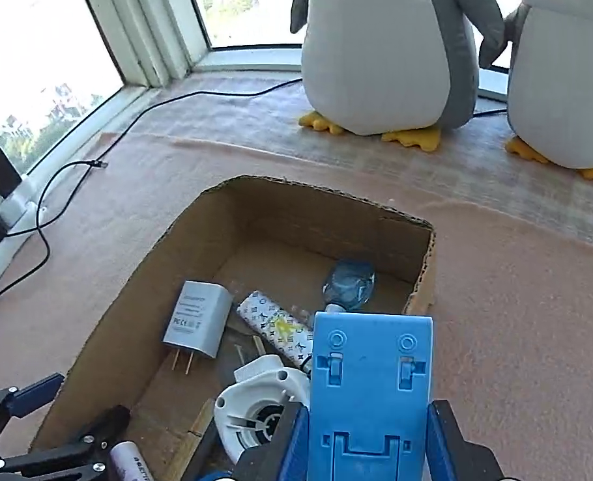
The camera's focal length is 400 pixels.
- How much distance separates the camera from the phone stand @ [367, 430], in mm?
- 104 mm.
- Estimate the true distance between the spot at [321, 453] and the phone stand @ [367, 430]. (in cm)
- 1.5 cm.
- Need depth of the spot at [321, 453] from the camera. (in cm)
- 10.4 cm.
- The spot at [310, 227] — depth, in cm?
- 28.7 cm.
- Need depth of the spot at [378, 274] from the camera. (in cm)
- 27.1 cm.
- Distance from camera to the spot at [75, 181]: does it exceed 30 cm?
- Yes.
